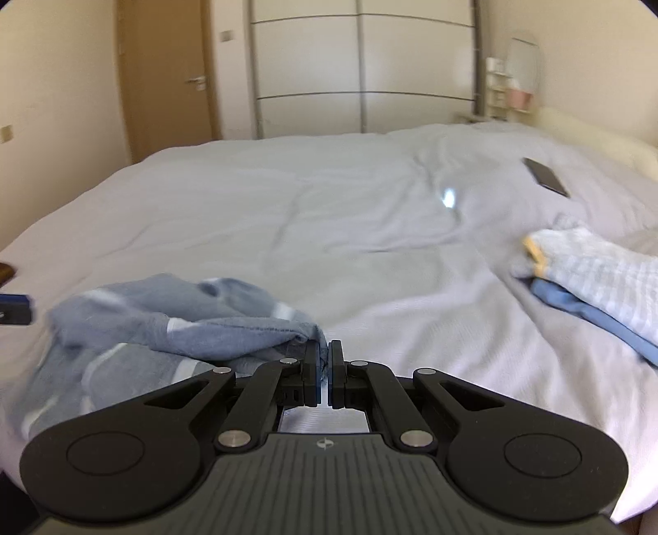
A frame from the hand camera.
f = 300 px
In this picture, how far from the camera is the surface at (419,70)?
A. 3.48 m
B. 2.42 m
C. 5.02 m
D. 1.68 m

D

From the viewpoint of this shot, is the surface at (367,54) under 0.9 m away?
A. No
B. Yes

A

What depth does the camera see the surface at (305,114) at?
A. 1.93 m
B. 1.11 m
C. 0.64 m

A

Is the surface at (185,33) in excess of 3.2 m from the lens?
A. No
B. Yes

A

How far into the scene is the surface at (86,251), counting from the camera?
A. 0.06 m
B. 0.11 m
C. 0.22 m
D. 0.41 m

D

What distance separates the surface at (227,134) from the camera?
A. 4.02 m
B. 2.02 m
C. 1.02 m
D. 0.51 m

B

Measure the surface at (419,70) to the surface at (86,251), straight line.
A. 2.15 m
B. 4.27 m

A

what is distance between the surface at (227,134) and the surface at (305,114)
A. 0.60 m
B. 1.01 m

A

